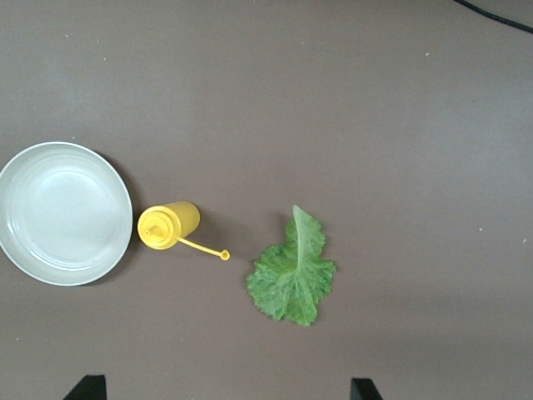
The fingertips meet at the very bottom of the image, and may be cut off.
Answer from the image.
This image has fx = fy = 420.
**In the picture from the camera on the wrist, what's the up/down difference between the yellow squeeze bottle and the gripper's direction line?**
38 mm up.

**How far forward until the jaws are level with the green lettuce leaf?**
~408 mm.

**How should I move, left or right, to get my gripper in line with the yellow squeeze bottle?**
Left.

